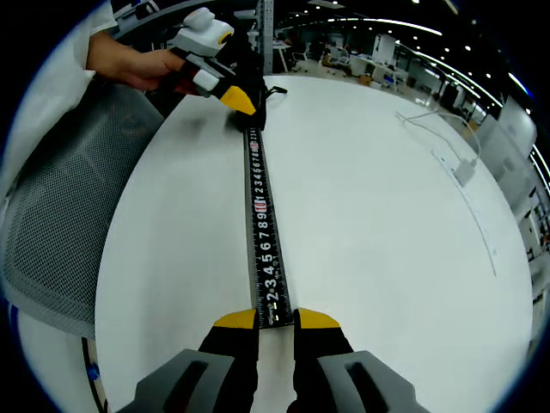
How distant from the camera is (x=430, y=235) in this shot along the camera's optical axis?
16.1cm

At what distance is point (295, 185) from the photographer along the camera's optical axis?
0.613 feet

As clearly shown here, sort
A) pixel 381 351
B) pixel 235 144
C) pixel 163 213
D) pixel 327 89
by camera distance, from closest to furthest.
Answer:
1. pixel 381 351
2. pixel 163 213
3. pixel 235 144
4. pixel 327 89

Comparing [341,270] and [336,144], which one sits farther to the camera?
[336,144]

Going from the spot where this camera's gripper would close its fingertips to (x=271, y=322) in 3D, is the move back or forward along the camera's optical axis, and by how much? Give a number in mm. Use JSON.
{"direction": "back", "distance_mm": 20}

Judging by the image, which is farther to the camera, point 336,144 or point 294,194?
point 336,144

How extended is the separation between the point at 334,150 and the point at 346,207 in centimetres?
9.3

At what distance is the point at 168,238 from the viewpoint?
5.93 inches

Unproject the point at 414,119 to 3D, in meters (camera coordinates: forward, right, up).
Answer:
(0.344, 0.384, 0.279)

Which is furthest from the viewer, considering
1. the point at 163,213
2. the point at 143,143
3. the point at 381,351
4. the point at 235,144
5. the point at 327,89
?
the point at 327,89

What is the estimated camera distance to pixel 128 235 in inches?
5.87

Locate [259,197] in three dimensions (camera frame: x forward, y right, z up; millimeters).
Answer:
(173, -17, 21)

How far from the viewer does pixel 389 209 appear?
17.7cm

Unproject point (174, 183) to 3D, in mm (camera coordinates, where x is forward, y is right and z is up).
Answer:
(186, -119, 41)

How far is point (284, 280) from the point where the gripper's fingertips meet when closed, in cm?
1.7

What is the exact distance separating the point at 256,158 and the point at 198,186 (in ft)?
0.24

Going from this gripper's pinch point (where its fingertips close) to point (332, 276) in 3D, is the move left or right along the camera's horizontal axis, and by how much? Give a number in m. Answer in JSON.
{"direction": "right", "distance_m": 0.041}

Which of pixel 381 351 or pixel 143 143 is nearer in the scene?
pixel 381 351

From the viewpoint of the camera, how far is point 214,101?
13.03 inches

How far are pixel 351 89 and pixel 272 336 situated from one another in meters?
0.56

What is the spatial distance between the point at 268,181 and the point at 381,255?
0.444 ft

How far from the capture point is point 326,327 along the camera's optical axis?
0.08m

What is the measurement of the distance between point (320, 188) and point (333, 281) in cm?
9.6

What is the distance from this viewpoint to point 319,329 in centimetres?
7.8

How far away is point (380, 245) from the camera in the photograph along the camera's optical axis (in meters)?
0.15

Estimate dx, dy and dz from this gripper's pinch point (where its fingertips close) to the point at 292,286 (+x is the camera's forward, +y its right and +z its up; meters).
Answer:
(0.010, 0.008, 0.009)

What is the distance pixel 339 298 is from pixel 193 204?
0.16 meters
